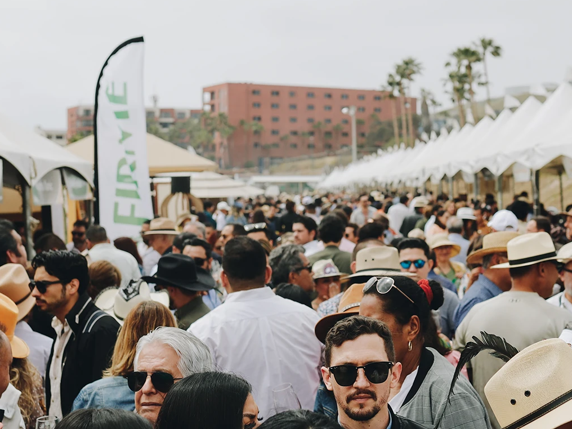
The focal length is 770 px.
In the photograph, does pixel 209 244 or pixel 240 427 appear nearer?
pixel 240 427

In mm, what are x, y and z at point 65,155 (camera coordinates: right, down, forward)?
(-3320, -878, 12138)

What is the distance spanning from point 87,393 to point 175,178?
55.4 ft

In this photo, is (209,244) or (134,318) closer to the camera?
(134,318)

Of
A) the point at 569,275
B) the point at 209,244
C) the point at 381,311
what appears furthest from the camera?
the point at 209,244

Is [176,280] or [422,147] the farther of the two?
[422,147]

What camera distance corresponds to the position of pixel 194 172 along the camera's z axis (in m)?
20.8

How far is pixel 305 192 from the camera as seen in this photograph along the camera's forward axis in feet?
230

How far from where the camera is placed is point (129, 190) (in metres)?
9.69

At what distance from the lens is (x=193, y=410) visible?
2.71 metres

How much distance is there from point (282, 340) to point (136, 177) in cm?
552

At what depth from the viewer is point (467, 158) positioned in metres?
21.2

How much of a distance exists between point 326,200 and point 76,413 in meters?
38.4

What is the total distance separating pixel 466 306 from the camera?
5973 millimetres

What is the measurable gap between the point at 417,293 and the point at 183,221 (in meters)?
12.8

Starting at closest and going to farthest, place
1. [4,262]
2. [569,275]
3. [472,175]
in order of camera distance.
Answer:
1. [569,275]
2. [4,262]
3. [472,175]

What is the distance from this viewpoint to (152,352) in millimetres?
3558

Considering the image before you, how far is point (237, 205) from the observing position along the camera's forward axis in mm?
41564

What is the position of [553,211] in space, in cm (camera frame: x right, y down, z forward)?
(479, -6, 1354)

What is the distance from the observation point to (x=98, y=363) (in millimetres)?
4872

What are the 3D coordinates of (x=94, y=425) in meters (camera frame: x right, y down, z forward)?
(-0.63, 0.70, 2.59)

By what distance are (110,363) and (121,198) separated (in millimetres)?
5026

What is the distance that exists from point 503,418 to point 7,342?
2.55m
